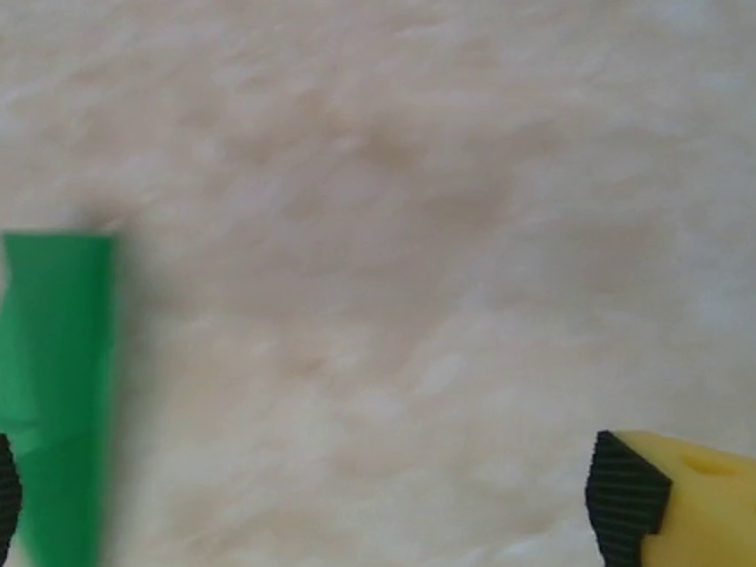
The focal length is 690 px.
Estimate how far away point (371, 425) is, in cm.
31.3
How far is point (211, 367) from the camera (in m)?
0.331
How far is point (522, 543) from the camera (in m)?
0.284
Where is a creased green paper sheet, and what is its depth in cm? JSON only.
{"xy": [44, 383], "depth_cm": 31.2}
